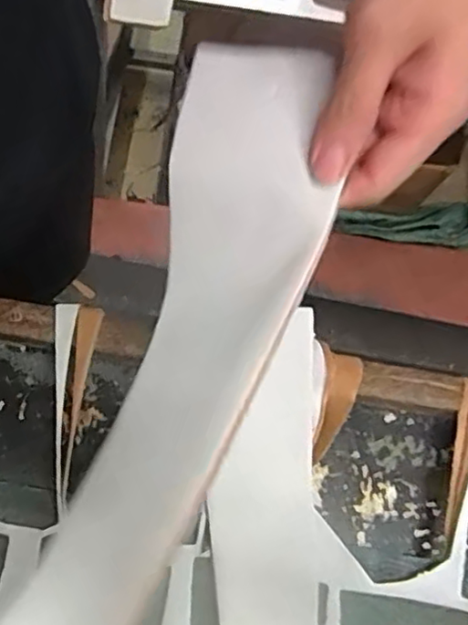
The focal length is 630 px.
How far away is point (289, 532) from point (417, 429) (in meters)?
0.14

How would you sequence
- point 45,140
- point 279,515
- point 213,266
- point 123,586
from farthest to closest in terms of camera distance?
point 279,515 → point 45,140 → point 213,266 → point 123,586

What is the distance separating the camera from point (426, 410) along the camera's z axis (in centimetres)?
51.4

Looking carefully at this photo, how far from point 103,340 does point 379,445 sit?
227mm

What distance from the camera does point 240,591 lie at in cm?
42.3

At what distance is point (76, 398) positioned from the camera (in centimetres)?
45.5

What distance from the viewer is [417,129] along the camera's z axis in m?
0.31

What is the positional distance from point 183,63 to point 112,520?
114.0 cm

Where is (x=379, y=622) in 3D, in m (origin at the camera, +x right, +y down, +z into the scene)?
(0.096, 0.213, 0.439)

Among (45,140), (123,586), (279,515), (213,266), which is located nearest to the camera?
(123,586)

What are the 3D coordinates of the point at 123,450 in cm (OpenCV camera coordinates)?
(-5.8, 7.2, 31.9)

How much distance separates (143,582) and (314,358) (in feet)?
0.79

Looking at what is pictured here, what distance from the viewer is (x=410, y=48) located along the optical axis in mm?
299

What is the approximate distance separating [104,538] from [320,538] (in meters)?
0.20

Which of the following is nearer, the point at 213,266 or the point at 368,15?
the point at 368,15

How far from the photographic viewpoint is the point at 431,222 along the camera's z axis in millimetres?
1641

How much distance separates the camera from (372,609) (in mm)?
439

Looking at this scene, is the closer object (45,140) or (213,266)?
(213,266)

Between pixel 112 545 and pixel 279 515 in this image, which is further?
pixel 279 515

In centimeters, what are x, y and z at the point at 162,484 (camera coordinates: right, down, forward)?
(-3.5, 8.5, 30.0)

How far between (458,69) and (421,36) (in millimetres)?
22

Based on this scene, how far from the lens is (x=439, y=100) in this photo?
302mm

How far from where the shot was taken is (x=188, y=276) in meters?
0.34
